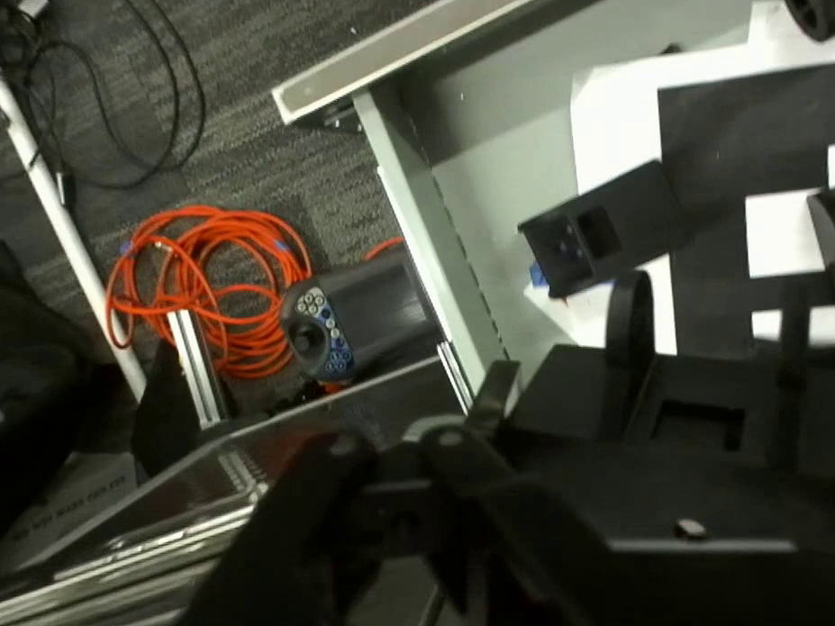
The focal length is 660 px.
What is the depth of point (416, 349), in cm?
115.5
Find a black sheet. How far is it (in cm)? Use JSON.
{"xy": [743, 127], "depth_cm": 34.5}
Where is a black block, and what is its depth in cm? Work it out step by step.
Location: (629, 220)
Opposite edges: (538, 264), (674, 200)
Size in the image = √((674 - 538)² + (264 - 200)²) = 150 px
Actual size ≈ 7.8 cm
Distance = focal length · actual size / size in the image = 660 · 7.8 / 150 = 34.3 cm
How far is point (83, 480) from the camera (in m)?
1.257
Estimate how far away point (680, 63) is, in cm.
34.4
